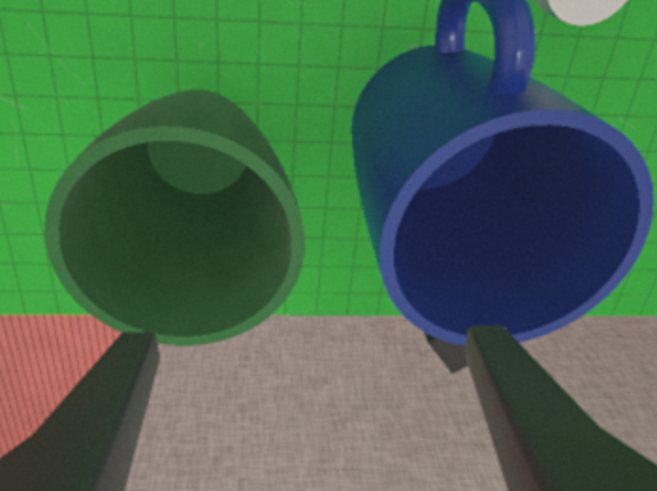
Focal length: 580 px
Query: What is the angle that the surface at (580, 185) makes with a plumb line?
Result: 2°
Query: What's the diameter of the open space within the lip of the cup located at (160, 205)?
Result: 0.066 meters
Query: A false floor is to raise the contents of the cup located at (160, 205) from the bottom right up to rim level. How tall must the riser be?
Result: 0.075 meters
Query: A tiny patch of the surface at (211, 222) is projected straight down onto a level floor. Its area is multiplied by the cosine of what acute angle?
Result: 77°
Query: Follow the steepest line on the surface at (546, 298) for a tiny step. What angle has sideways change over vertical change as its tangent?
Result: 0°
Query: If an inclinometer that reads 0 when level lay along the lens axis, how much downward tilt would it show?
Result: 58°
